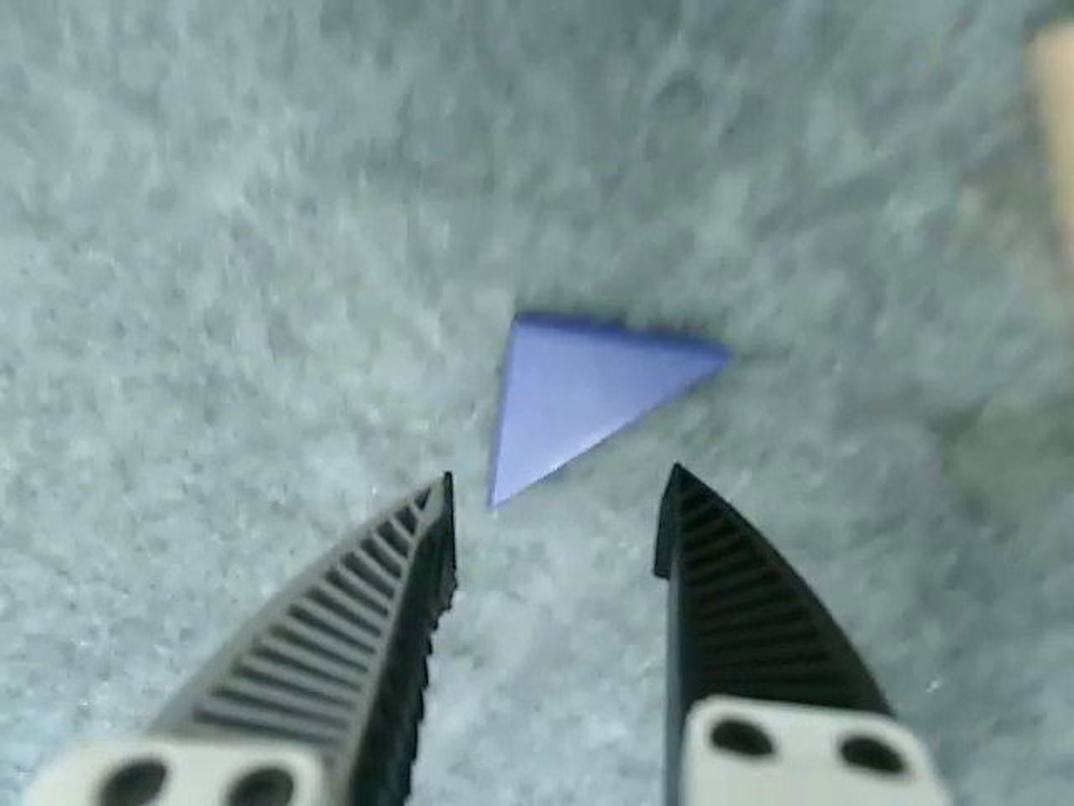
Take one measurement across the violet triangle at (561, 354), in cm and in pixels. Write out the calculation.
Real size ≈ 3.2 cm
Endpoints: (534, 310), (611, 434)
Size in the image = sqrt((611 - 534)^2 + (434 - 310)^2) = 146 px
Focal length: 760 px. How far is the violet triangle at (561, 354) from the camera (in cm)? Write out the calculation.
Depth = focal length * real size / size in the image = 760 * 3.2 / 146 = 16.7 cm
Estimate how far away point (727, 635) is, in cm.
8.9
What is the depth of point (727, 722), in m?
0.074
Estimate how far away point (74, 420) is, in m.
0.174
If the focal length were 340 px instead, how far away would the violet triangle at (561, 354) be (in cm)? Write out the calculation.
Depth = focal length * real size / size in the image = 340 * 3.2 / 146 = 7.5 cm
